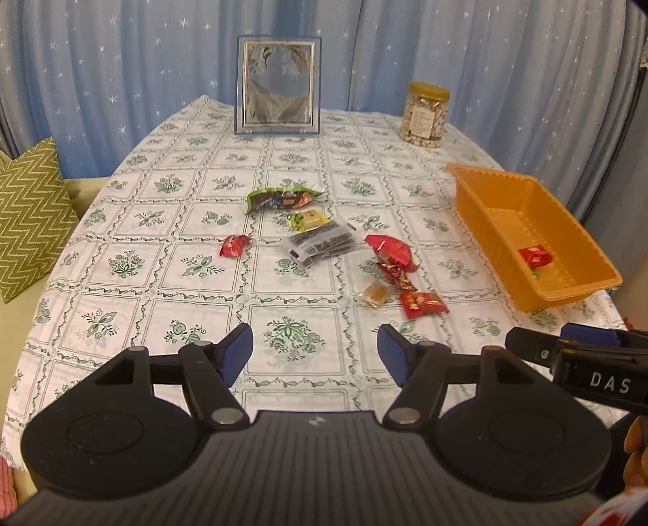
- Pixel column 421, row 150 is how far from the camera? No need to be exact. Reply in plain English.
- The camera's distance to pixel column 421, row 150 comes out to 607 millimetres.
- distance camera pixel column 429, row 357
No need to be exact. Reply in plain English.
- Relative to the camera, pixel column 429, row 357 sits at a depth of 88 millimetres.
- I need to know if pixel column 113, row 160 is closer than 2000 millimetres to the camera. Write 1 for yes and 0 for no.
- 1
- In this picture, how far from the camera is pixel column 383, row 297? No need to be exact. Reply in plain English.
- Seen from the camera, pixel column 383, row 297 lies at a depth of 295 millimetres.
